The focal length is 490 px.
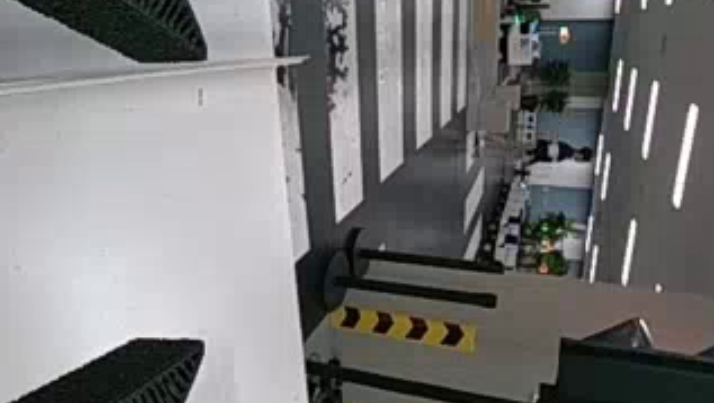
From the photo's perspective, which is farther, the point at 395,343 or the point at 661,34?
the point at 661,34

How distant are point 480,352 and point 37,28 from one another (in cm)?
246.2

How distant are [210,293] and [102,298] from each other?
0.436 ft

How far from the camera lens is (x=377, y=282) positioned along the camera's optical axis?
8.404 feet

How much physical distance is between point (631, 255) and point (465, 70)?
447.5 centimetres

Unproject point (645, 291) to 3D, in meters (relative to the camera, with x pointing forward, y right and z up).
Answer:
(2.780, 1.709, -0.536)

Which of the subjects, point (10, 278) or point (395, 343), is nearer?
point (10, 278)

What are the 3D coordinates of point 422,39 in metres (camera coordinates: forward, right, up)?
(4.004, 0.543, 1.342)

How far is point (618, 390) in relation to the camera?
1539 millimetres

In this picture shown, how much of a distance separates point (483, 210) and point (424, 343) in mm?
6714

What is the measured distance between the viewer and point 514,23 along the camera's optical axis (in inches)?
320.09

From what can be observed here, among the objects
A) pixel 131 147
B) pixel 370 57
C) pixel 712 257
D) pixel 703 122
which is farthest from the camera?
pixel 703 122

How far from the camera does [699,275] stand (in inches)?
182.34

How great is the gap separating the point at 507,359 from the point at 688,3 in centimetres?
600.9

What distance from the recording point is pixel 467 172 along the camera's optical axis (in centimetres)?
687.9

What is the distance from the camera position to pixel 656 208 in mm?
6589

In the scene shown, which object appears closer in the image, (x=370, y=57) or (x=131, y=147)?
(x=131, y=147)

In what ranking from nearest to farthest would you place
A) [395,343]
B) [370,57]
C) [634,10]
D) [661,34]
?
[395,343] → [370,57] → [661,34] → [634,10]

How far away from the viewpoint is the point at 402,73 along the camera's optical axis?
3563 millimetres

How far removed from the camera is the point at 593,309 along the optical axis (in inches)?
102.90

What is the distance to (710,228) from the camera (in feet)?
14.750

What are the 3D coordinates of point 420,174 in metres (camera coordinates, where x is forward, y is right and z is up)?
(4.312, 0.563, 0.240)

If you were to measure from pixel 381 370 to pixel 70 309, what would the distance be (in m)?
2.528
